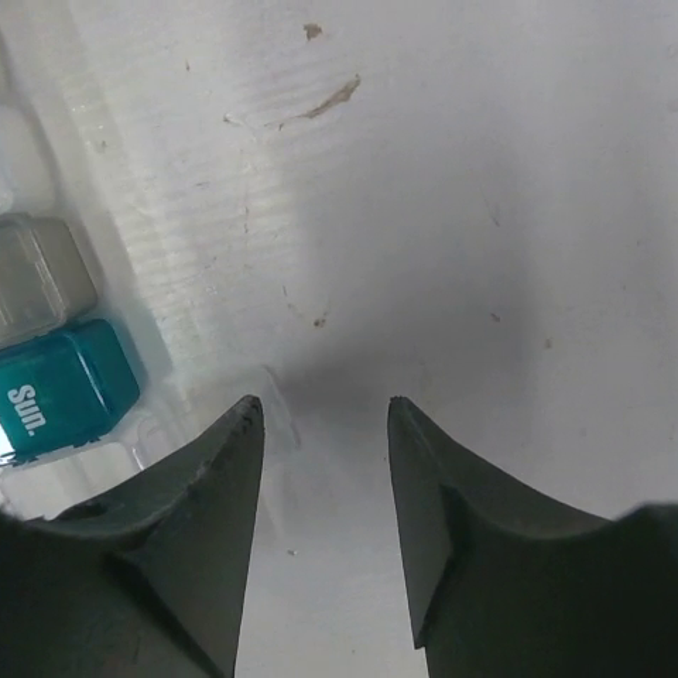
the blue container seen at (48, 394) left or right of hand = left
viewer distance to the blue container = 0.13 metres
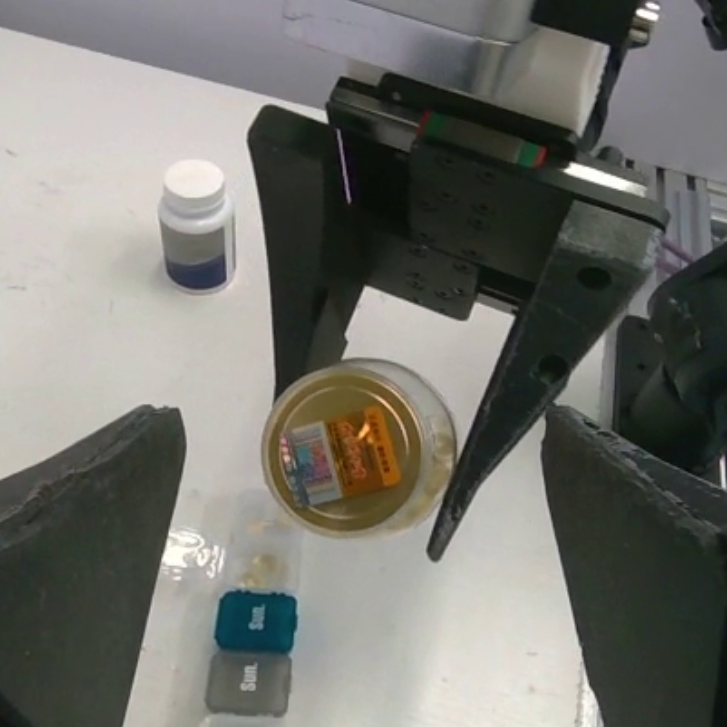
the white cap left or right of hand = left
viewer distance to the white cap = 0.45 metres
